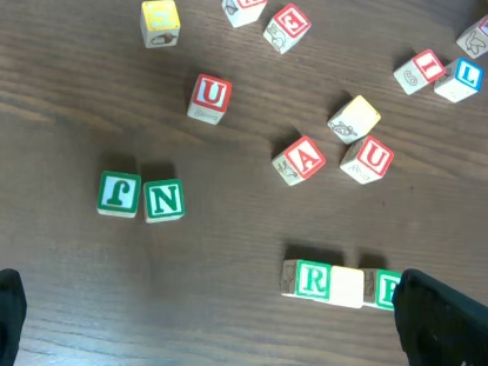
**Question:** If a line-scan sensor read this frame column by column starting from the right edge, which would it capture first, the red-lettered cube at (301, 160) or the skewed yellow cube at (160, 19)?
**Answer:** the red-lettered cube

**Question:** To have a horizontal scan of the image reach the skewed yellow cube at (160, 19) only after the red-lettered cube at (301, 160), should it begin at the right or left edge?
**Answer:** right

